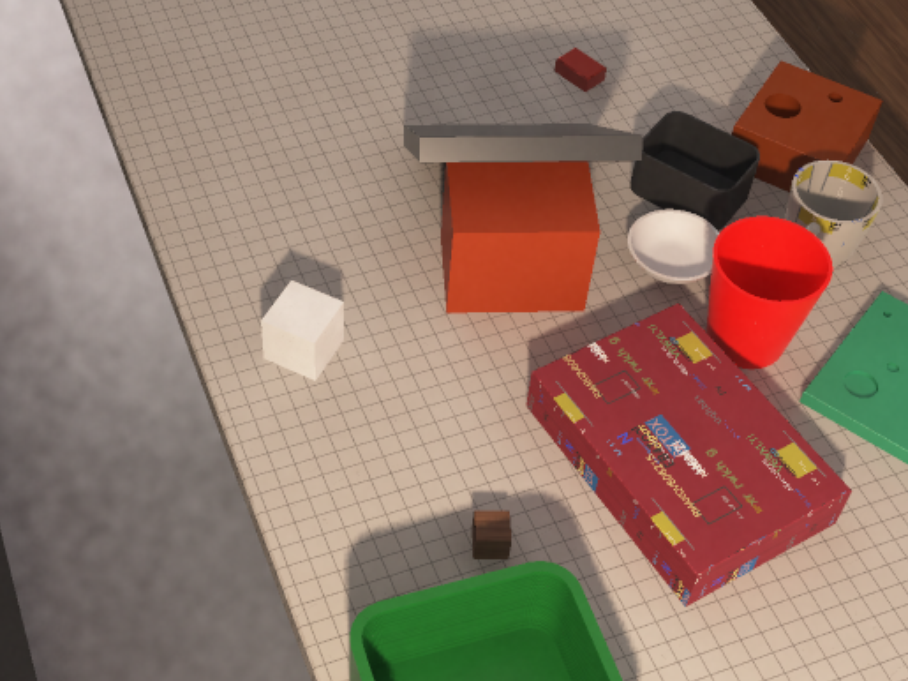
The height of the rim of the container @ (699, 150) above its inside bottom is 0.044 meters.
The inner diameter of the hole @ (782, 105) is 0.031 meters.
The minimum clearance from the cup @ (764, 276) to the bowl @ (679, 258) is 0.019 meters.
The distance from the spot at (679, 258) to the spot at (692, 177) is 0.066 meters.
